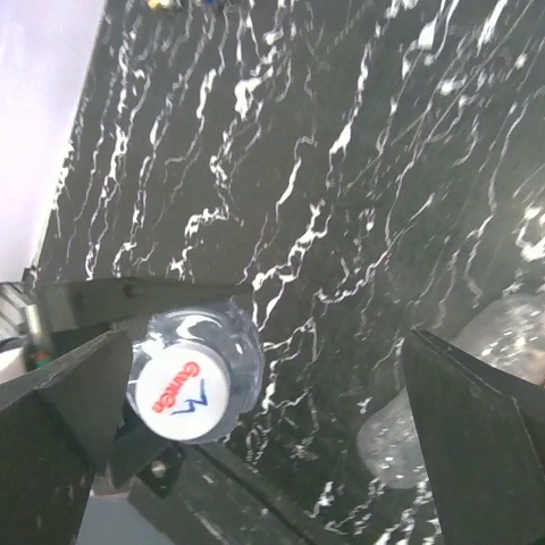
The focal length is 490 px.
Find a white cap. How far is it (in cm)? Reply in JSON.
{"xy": [182, 388], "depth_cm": 16.6}
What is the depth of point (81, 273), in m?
0.657
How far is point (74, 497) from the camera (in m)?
0.107
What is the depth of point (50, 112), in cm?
68.7
